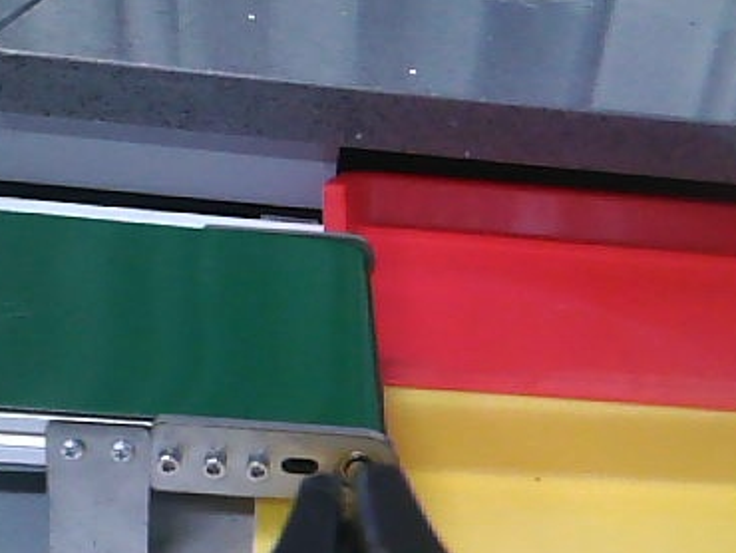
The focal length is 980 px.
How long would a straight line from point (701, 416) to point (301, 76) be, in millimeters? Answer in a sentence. The segment joining point (701, 416) and point (301, 76) has a length of 316 millimeters.
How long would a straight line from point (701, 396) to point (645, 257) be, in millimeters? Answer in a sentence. The segment joining point (701, 396) and point (645, 257) has a length of 221 millimeters.
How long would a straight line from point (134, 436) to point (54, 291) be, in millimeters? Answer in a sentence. The segment joining point (134, 436) and point (54, 291) has a length of 94 millimeters.
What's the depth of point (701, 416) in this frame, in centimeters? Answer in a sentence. Point (701, 416) sits 42.6 centimeters from the camera.
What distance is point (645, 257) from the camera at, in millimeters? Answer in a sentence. The depth of point (645, 257) is 644 millimeters.
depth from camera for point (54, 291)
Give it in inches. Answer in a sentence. Point (54, 291) appears at a camera distance of 15.1 inches.
